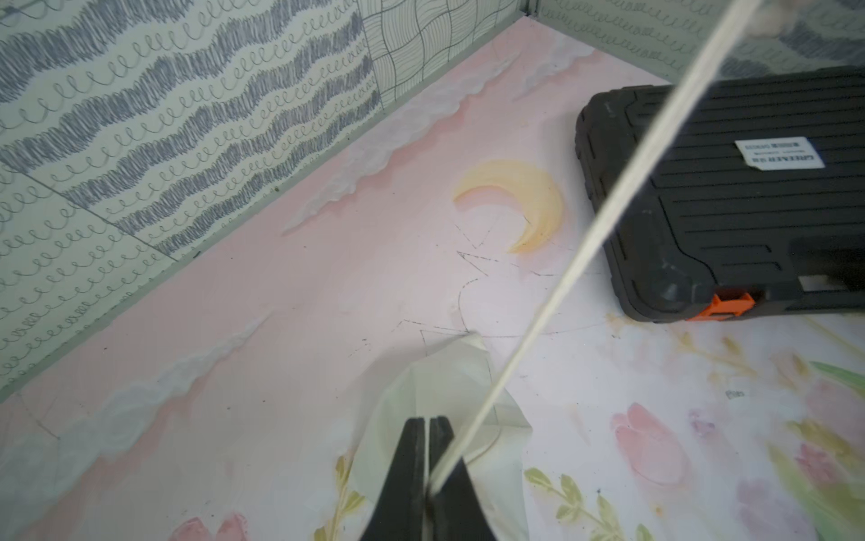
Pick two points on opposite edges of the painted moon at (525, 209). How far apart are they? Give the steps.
True size ≈ 14.8 cm
Edges: (478, 165), (552, 235)
Apparent size = √((552 - 478)² + (235 - 165)²) = 102 px
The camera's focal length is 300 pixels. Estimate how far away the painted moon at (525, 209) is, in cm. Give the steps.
Distance from the camera = focal length × true size / apparent size = 300 × 14.8 / 102 = 43.5 cm
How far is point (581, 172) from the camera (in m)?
0.436
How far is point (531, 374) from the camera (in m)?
0.332
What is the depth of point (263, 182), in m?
0.486
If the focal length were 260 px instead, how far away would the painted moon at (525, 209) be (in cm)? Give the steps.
Distance from the camera = focal length × true size / apparent size = 260 × 14.8 / 102 = 37.7 cm
